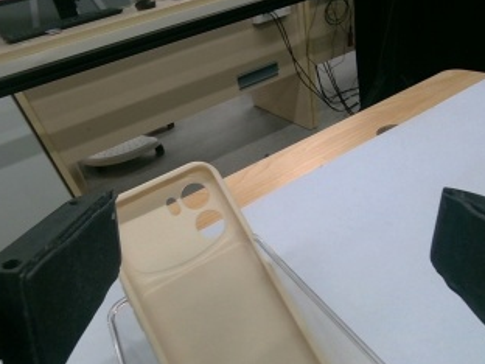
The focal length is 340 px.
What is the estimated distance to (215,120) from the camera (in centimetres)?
212.9

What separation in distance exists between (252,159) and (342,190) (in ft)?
4.361

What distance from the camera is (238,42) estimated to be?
4.569 feet

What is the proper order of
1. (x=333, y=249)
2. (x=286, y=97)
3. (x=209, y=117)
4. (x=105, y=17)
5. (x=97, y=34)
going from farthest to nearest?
1. (x=209, y=117)
2. (x=286, y=97)
3. (x=105, y=17)
4. (x=97, y=34)
5. (x=333, y=249)

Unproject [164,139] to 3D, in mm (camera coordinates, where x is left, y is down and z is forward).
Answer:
(483, -263, 2067)

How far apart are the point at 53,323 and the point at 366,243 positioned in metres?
0.270

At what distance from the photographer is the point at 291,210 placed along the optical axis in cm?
34.4

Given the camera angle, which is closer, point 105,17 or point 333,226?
point 333,226

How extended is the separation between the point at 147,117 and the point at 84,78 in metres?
0.271

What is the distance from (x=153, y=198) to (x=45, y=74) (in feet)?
2.664

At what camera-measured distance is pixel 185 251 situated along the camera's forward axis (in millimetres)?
208

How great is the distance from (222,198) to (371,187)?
19.6 centimetres

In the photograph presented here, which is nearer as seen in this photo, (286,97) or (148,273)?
(148,273)

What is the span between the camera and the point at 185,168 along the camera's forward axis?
21.9 centimetres

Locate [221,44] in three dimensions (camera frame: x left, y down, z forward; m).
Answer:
(0.086, -0.557, 1.360)

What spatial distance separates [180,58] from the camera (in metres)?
1.307

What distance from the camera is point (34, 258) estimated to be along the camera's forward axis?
6.0 centimetres

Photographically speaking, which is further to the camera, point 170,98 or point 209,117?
point 209,117

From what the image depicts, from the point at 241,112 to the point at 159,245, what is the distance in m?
2.004

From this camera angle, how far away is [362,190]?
34.9 centimetres

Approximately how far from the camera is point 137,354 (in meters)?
0.254

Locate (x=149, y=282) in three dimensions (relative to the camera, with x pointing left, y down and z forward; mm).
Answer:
(54, 59, 197)

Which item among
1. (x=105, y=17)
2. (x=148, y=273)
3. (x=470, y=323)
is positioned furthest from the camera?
(x=105, y=17)
